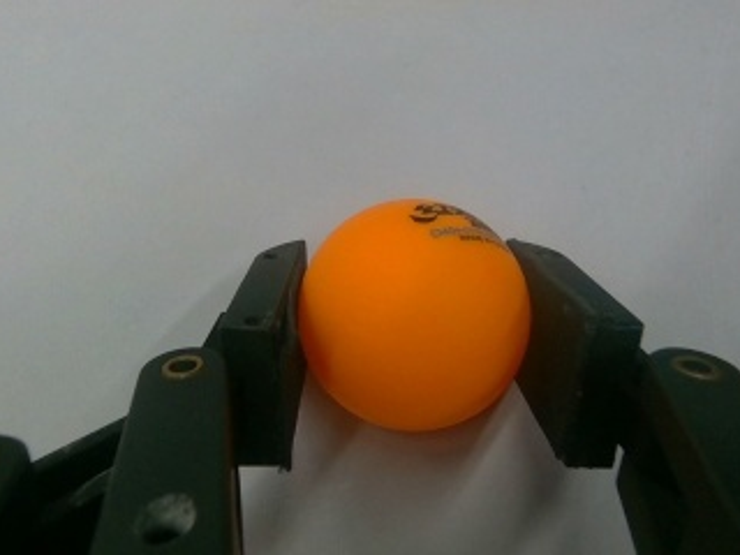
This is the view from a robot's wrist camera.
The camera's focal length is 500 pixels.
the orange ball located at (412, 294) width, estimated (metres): 0.037
